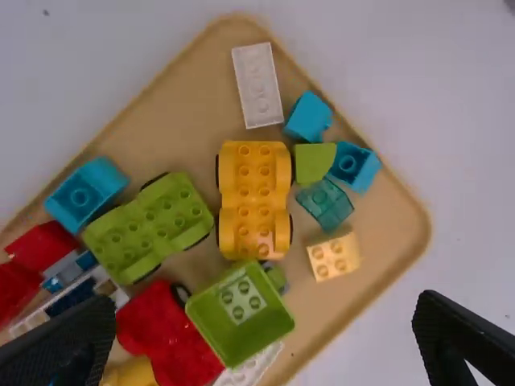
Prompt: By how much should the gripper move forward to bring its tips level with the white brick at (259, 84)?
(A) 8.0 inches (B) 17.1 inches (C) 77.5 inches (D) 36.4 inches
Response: A

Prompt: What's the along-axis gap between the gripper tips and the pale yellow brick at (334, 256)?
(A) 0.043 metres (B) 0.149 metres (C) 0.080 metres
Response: B

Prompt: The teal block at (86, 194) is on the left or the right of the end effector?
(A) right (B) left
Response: B

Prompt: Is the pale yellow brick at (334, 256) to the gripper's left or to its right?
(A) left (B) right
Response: B

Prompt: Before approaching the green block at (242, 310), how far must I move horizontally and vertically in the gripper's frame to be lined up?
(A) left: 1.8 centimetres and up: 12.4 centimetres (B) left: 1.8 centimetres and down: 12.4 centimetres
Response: B

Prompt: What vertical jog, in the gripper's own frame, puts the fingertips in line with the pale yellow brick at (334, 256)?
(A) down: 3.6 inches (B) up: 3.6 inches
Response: A

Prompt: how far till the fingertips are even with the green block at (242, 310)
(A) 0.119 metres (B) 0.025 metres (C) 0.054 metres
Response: A

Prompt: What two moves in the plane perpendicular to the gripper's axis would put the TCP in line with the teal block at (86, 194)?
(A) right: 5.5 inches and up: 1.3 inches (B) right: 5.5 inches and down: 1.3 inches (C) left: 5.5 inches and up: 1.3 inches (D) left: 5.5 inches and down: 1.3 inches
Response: D

